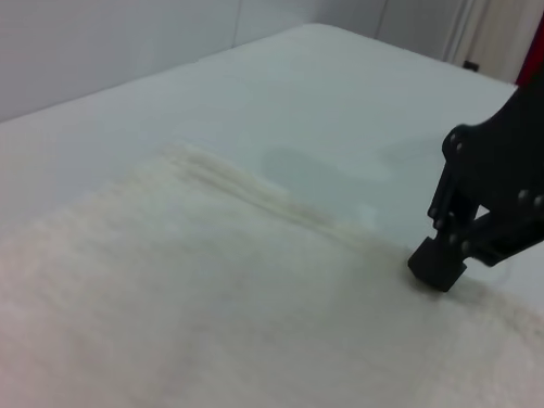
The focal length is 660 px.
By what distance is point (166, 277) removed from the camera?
0.311 m

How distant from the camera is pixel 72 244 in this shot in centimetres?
32.0

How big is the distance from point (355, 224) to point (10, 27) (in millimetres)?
233

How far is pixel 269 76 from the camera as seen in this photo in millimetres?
573

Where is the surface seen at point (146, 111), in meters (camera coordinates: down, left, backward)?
(-0.066, 0.089, -0.466)

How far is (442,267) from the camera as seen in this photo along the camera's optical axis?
319 millimetres

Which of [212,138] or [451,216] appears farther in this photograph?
[212,138]

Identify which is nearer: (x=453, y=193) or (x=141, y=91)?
(x=453, y=193)

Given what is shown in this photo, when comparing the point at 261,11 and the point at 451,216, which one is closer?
the point at 451,216

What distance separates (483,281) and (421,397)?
10.5cm

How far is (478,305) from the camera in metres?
0.336

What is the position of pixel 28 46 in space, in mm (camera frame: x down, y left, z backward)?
(-97, 149, -404)

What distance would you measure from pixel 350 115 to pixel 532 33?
6.313 ft

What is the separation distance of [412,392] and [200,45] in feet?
1.249

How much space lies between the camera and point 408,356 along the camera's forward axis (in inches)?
11.57

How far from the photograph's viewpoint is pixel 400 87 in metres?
0.607

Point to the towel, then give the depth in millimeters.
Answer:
(188, 303), 298 millimeters

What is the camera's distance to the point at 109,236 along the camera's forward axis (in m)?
0.331
